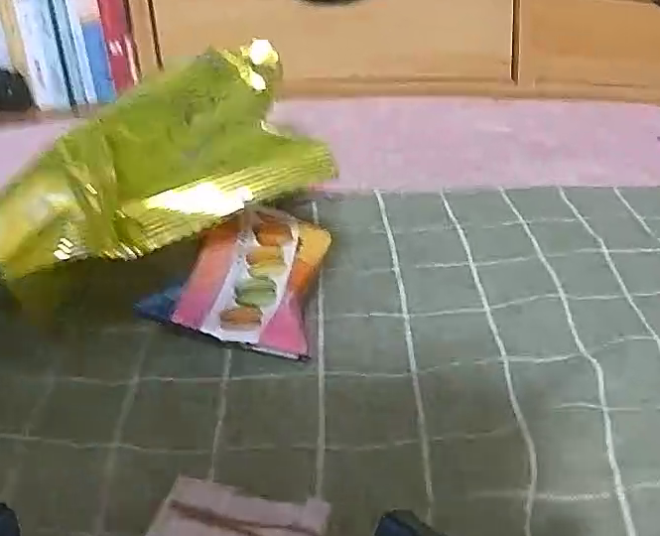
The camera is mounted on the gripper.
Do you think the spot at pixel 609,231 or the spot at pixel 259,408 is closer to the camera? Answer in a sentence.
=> When the spot at pixel 609,231 and the spot at pixel 259,408 are compared by distance to the camera, the closer is the spot at pixel 259,408.
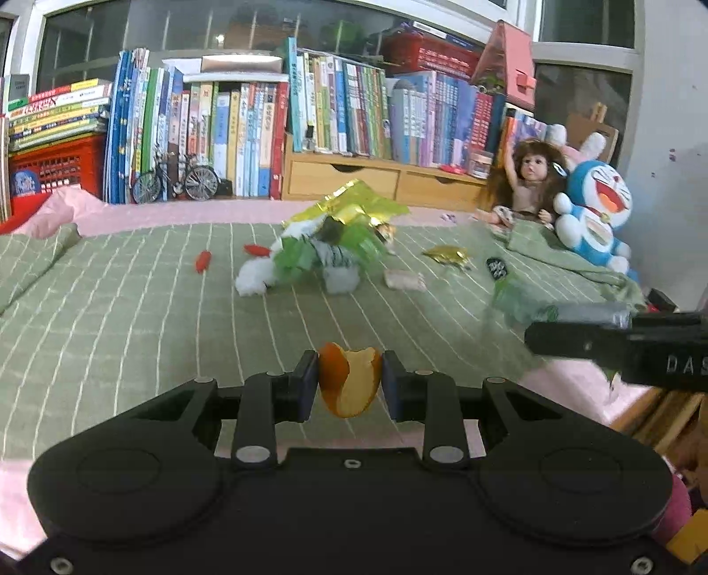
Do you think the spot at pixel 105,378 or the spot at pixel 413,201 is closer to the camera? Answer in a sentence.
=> When the spot at pixel 105,378 and the spot at pixel 413,201 are compared by distance to the camera, the closer is the spot at pixel 105,378.
